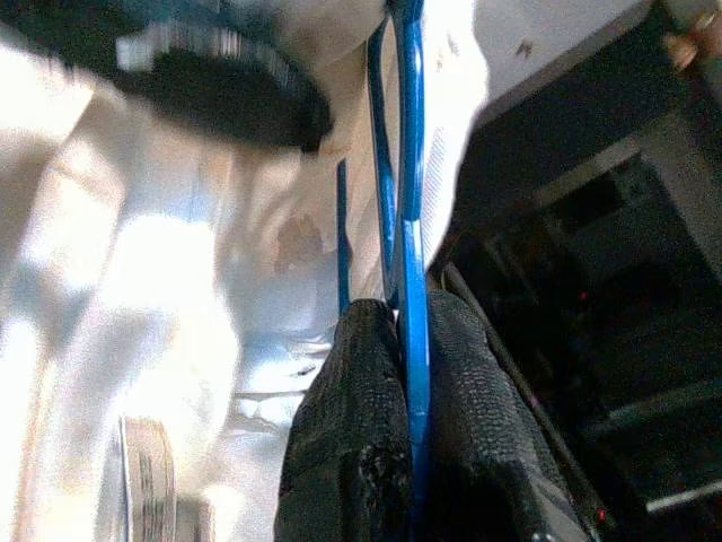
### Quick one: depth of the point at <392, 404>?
63 millimeters

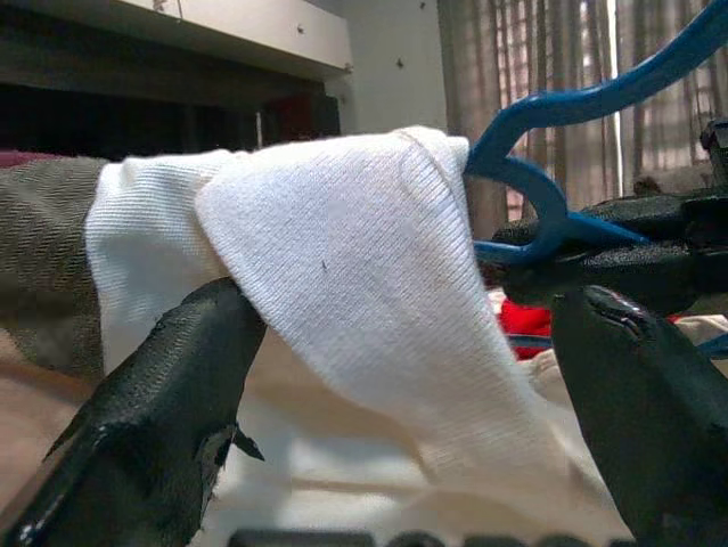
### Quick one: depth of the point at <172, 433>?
63 millimeters

